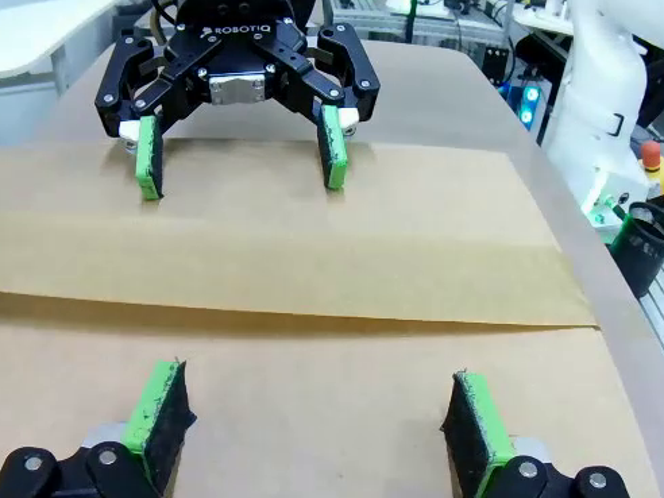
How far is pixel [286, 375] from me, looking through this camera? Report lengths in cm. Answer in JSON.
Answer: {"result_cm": 15.1}
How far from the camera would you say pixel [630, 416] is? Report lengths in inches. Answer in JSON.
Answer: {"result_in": 5.6}
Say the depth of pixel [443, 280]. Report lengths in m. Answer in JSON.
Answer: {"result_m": 0.199}
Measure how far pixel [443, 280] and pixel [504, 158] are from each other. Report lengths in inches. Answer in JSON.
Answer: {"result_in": 4.7}
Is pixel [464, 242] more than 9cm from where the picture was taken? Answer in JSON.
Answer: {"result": true}
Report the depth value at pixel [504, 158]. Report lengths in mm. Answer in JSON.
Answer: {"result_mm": 281}
